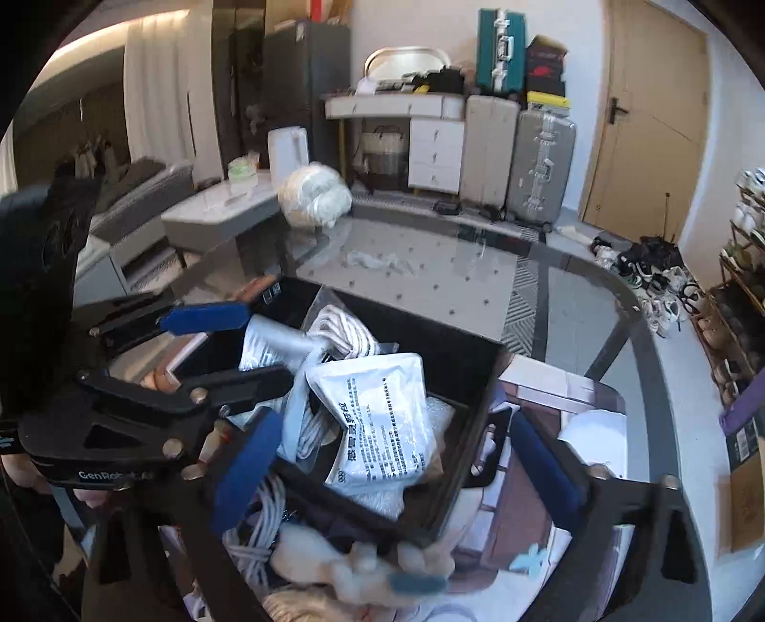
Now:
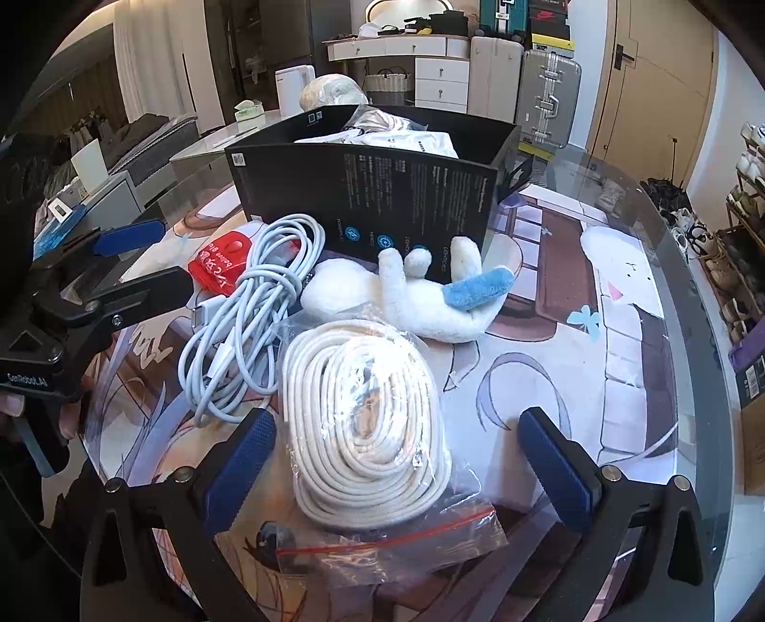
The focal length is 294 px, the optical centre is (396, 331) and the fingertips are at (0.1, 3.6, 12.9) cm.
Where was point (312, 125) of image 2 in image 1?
[268, 304]
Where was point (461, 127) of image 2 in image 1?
[439, 346]
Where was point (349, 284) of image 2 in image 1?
[305, 566]
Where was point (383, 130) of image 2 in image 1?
[345, 354]
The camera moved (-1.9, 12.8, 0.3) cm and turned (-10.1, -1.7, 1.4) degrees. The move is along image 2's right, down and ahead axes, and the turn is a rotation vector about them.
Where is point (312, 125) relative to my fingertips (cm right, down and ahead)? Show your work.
Same point in image 1: (268, 304)
Lens distortion: too large to triangulate
Depth by eye: about 20.5 cm
Right of the camera: about -7.5 cm
Down from the camera: about -18.2 cm
Offset = (right, down, depth) - fingertips = (-7.5, -18.2, 20.5) - (0.1, 3.6, 12.9) = (-7.6, -21.8, 7.6) cm
If I closed now, would that point be between the fingertips? no
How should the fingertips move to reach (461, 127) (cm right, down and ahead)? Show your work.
Same point in image 1: (439, 346)
Lens distortion: too large to triangulate
Depth by eye: about 17.9 cm
Right of the camera: about 4.9 cm
Down from the camera: about -15.4 cm
Offset = (right, down, depth) - fingertips = (4.9, -15.4, 17.9) - (0.1, 3.6, 12.9) = (4.8, -19.0, 5.0) cm
If I closed now, would that point be between the fingertips? no
